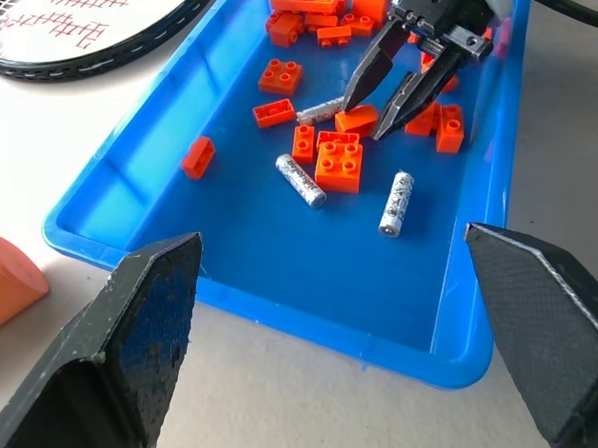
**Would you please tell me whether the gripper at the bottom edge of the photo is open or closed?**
The gripper is open, with its two jaws spread wide apart.

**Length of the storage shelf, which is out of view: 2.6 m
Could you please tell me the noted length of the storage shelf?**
The noted length of the storage shelf is 2.6 m.

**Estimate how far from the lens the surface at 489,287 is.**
0.090 metres

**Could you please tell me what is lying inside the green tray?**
The tray is actually blue, and it holds orange-red bricks and silvery cylinders.

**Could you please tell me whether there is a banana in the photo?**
No, there isn't.

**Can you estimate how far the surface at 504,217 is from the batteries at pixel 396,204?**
0.068 metres

